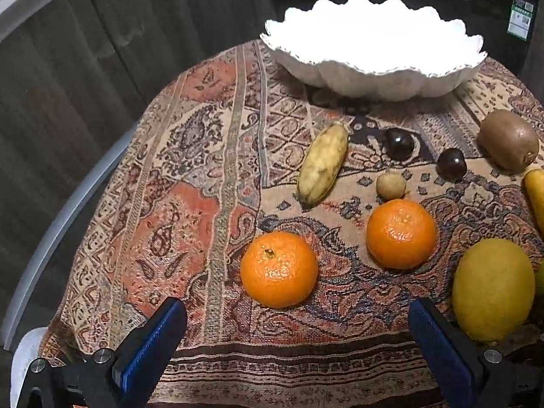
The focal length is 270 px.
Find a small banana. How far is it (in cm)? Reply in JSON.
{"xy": [326, 155], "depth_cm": 20.7}
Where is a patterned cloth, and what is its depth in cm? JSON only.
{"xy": [318, 396], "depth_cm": 13.5}
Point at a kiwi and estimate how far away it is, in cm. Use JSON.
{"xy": [506, 137], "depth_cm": 17.5}
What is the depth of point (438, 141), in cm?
23.1
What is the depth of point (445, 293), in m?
0.156
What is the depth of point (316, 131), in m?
0.257
